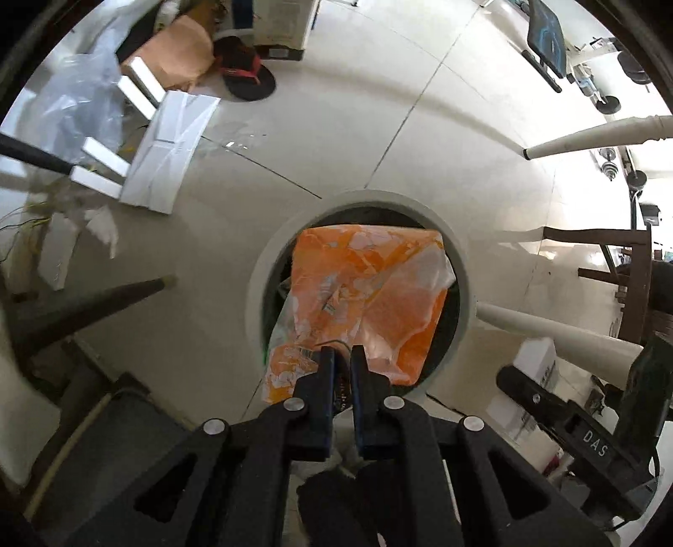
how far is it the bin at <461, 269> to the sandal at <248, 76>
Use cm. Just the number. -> 54.7
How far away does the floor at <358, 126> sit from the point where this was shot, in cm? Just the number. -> 48.7
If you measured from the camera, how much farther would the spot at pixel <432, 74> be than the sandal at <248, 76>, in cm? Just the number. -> 11.8
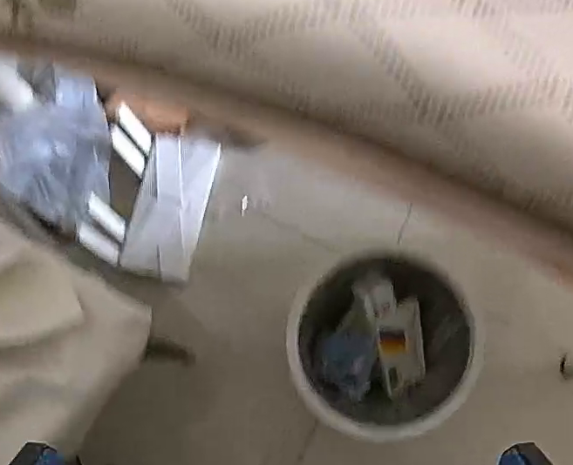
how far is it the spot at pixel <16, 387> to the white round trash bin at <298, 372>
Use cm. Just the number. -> 34.2
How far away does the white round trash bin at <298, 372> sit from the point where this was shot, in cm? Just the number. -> 64.6
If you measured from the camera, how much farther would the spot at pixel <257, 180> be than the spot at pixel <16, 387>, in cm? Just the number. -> 56.6
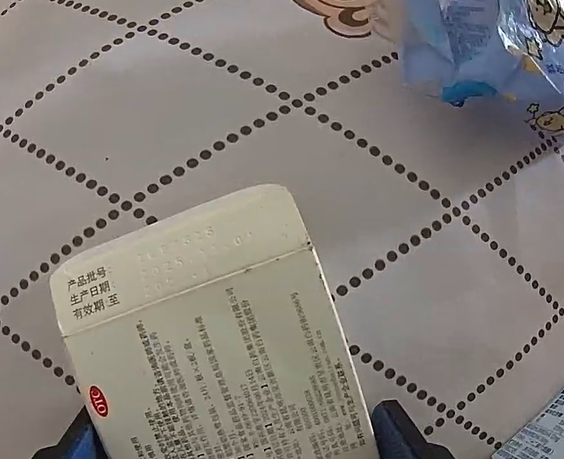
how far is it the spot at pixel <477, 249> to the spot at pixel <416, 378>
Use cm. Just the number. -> 7.4
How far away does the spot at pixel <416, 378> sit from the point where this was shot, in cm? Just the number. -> 17.8
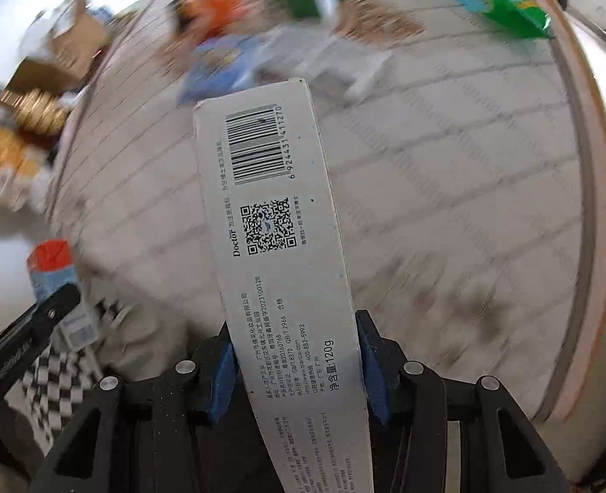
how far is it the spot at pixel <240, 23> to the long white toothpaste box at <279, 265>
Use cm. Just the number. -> 39.5
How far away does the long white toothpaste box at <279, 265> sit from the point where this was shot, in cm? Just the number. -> 9.8
